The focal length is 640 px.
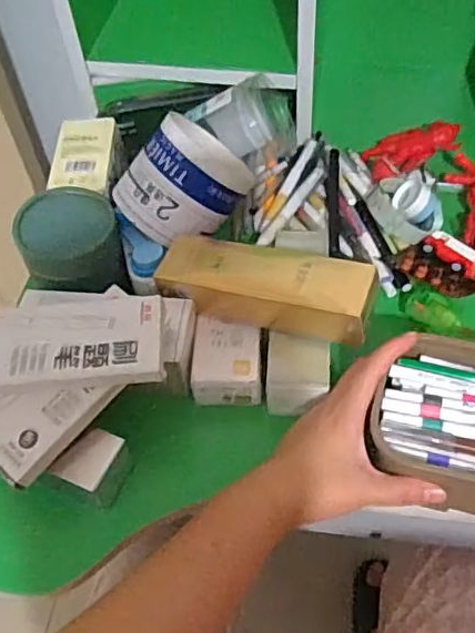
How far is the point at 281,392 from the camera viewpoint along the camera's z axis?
19.64 inches

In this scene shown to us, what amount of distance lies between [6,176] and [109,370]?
692mm

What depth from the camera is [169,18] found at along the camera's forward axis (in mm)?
743

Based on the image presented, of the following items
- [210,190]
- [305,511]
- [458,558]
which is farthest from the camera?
[458,558]

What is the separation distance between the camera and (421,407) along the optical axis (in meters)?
0.450

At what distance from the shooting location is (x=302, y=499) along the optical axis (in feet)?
1.415

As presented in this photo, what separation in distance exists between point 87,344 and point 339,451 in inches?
7.59

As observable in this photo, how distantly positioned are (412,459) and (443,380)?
0.067 m

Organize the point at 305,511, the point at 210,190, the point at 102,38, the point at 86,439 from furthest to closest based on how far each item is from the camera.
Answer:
1. the point at 102,38
2. the point at 210,190
3. the point at 86,439
4. the point at 305,511

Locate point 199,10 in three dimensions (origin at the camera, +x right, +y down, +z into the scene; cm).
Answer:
(-4.5, -36.3, 74.7)

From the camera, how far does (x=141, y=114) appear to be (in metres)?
0.681

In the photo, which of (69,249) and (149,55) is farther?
(149,55)

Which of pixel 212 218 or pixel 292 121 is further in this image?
pixel 292 121

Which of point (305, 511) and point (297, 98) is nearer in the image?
point (305, 511)

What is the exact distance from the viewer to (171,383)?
0.507 m

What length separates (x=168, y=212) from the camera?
1.763 ft

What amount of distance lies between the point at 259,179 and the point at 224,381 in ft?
0.757

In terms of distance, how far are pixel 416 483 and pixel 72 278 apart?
0.309 meters

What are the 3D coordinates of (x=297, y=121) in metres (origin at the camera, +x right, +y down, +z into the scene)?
(0.064, -0.205, 0.662)

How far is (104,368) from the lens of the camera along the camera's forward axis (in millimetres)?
455

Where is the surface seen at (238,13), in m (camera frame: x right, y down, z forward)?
(0.001, -0.361, 0.750)

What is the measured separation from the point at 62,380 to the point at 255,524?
0.172 metres

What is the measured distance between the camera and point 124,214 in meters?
0.551
